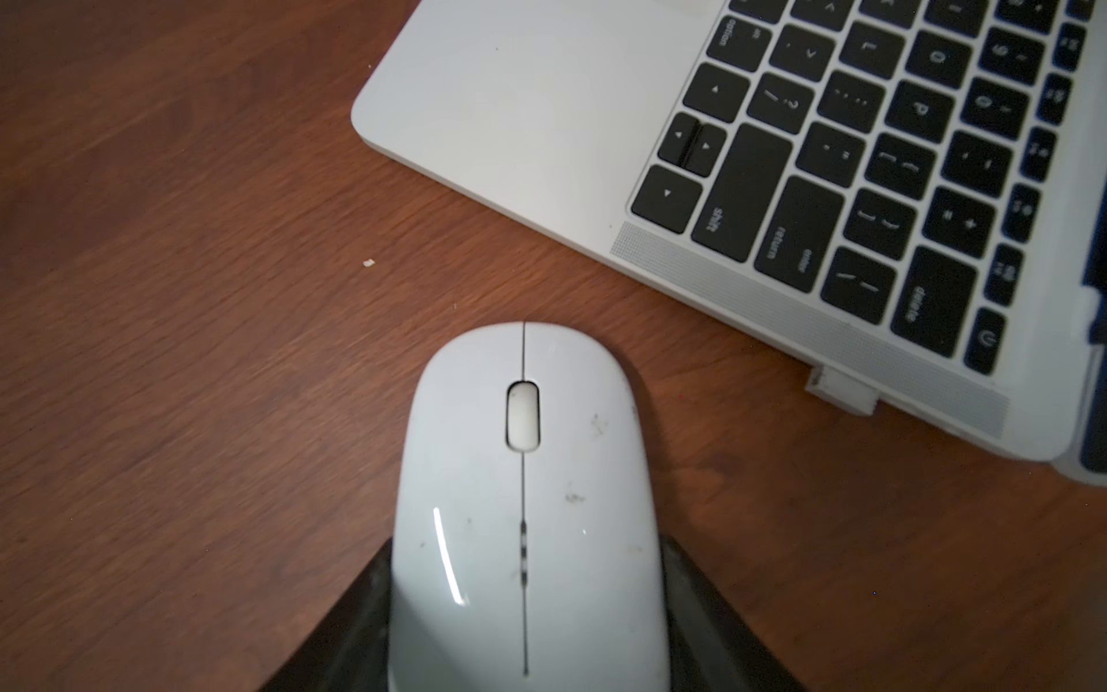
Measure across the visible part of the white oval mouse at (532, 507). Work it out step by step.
Actual span ~ 5.6 cm
Opposite edges: (397, 507), (653, 507)
Span in pixels = 653 - 397 = 256 px
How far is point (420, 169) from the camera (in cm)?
12.7
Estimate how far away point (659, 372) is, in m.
0.11
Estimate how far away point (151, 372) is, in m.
0.12
